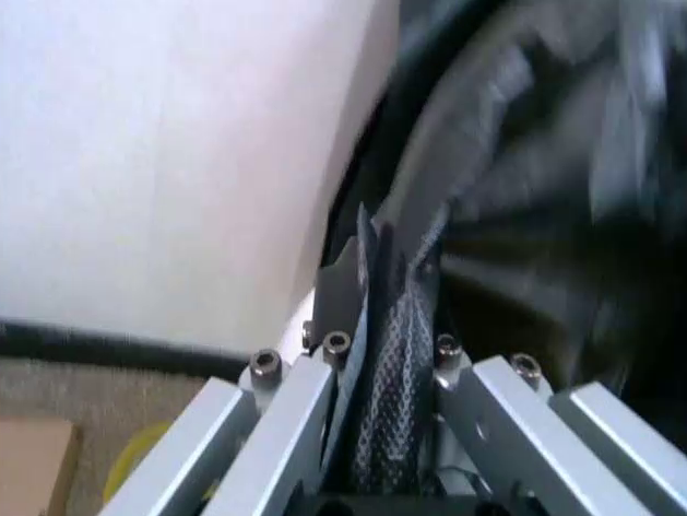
### Guess how far the point at <255, 54> is from the lens. Measure in cm. Just the number.
29.5

### Tell me which of the point at <314, 251> and the point at <241, 176> sits nearer to the lens.
point at <241, 176>

### what's the real distance the point at <314, 251> to the point at <241, 176>
Measure in cm. Just the number.
10.9

